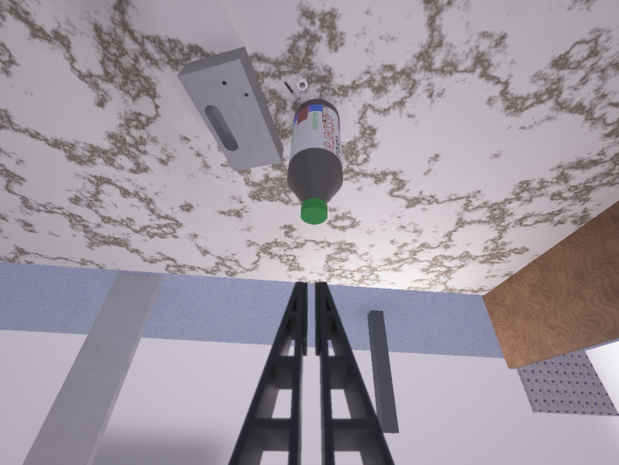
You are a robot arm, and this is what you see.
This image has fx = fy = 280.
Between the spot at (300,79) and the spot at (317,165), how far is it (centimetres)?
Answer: around 13.8cm
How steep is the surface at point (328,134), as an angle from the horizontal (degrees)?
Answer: around 90 degrees
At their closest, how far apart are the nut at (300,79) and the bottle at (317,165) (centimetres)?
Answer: around 1.8cm
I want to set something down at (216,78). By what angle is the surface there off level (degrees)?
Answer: around 0 degrees
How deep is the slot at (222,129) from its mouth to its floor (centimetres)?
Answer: around 2.1cm
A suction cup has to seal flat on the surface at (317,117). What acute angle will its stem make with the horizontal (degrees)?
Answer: around 0 degrees
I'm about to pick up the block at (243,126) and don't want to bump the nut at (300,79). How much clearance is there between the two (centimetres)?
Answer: around 5.1cm
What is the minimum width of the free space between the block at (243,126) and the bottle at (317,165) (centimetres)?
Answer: around 3.0cm
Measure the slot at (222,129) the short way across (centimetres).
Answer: around 2.2cm
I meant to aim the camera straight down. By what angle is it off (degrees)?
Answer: around 53 degrees
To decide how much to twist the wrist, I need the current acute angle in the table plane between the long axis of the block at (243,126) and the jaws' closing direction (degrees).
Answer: around 76 degrees
